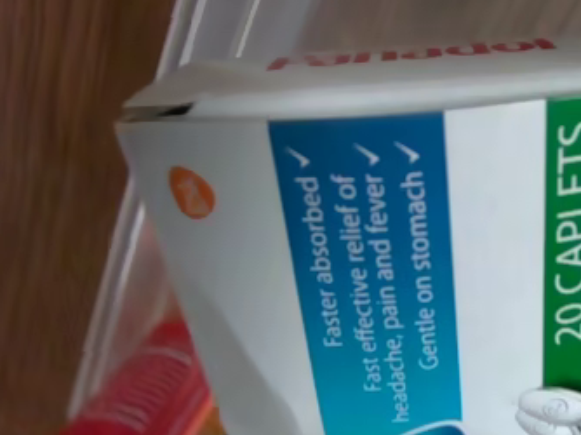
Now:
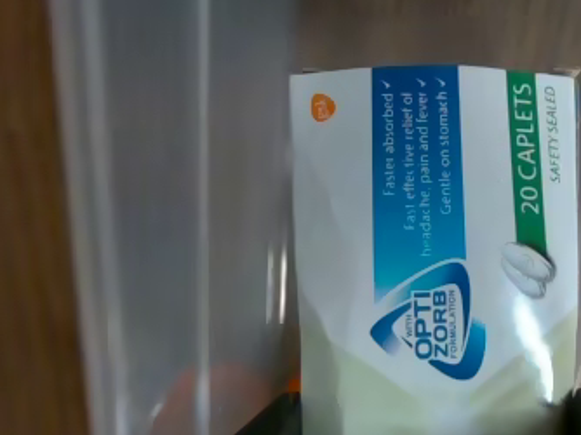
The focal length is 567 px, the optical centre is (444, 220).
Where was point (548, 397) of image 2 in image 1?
moved
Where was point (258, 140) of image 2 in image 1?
[283, 12]
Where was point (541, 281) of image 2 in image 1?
moved
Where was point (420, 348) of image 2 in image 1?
moved
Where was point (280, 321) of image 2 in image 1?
hidden
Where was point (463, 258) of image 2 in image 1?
moved
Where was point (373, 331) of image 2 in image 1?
moved
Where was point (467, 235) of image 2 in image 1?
moved
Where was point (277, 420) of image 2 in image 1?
on the gripper
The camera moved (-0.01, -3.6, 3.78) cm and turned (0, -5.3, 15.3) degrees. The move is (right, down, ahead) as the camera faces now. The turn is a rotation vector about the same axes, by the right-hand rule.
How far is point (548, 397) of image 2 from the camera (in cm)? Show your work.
In image 1: it moved, so can't triangulate
Estimated depth ≈ 8.8 cm
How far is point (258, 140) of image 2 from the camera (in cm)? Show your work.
In image 1: (283, 12)
Lens distortion: small
With the camera's turn undone = (283, 12) rotated by (0, 5.3, -15.3) degrees = (290, 59)
Parallax in y = 59 - 140 = -81 px
Pixels from centre = 59 - 220 = -161 px
Depth = (focal length × move down - pixels from centre × move ahead) / parallax = (567 × (-3.6) - (-161) × 3.78) / (-81) = (-2041.2 - (-608.58)) / (-81) = -1432.62 / (-81) = 17.7 cm
